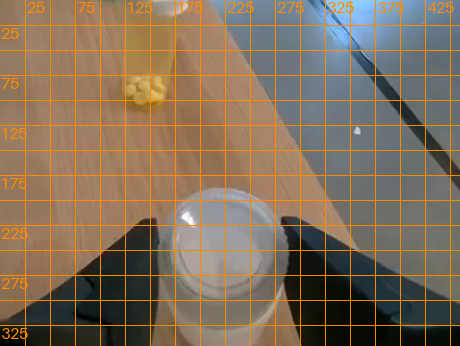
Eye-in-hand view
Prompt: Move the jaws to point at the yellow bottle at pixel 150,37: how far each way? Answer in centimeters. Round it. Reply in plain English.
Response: 3 centimetres left and 4 centimetres up in the end effector's frame.

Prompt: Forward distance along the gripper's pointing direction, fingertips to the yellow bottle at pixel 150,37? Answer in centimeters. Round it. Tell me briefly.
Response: 8 centimetres.

